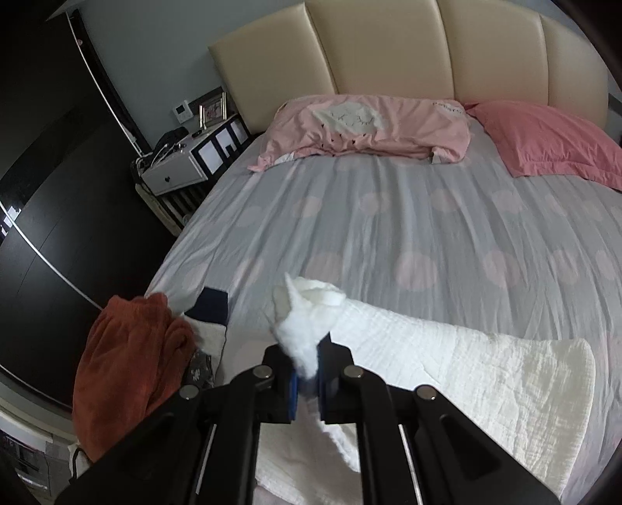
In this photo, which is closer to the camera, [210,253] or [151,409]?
[151,409]

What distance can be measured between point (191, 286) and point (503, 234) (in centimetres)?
63.1

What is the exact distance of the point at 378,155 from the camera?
0.564 m

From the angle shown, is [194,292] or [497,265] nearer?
[497,265]

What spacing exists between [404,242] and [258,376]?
14.05 inches

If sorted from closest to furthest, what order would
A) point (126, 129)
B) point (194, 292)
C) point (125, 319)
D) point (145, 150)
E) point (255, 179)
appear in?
point (125, 319)
point (194, 292)
point (255, 179)
point (126, 129)
point (145, 150)

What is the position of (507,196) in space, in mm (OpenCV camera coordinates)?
(422, -135, 355)

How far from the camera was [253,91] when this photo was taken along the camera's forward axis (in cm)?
80.6

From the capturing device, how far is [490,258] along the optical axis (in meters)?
0.299

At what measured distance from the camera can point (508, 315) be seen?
0.238 m

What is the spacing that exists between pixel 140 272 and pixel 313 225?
1364 millimetres

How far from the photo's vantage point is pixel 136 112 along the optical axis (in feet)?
3.365

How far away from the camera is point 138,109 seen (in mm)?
1004

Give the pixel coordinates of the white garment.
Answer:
(486, 373)

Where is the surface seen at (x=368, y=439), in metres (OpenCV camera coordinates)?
(0.015, 0.045, 0.046)

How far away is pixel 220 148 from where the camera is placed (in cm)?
90.6

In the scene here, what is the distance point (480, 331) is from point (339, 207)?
350 mm

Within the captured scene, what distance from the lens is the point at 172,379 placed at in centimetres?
24.9

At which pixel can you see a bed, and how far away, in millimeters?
[428,233], 370 millimeters
